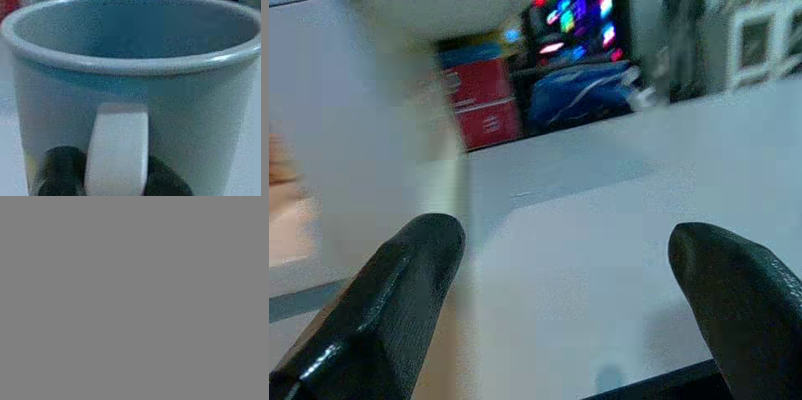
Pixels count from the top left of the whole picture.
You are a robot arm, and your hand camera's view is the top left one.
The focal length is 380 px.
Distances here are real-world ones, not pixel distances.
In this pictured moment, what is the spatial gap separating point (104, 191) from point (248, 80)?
0.196 ft

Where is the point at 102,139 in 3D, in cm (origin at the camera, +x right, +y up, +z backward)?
(-0.6, -0.9, -8.0)

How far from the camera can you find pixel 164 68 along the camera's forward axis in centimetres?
9.0

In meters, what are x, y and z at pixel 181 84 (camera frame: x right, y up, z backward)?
(0.012, 0.003, -0.094)

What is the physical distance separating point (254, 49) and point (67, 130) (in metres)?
0.052

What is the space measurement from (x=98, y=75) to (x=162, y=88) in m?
0.015

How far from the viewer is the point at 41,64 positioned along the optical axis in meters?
0.096

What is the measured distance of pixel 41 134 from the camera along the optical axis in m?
0.110

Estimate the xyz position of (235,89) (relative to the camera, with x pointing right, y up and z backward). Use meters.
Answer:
(0.027, 0.002, -0.106)

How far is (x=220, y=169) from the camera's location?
0.123 metres

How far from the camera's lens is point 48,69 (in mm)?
96

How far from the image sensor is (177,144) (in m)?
0.104

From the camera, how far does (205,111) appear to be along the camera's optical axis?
102 millimetres

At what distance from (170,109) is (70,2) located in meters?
0.078

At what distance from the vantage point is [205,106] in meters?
0.101

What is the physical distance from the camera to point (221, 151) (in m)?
0.118

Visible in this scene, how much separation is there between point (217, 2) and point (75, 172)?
9.5 cm
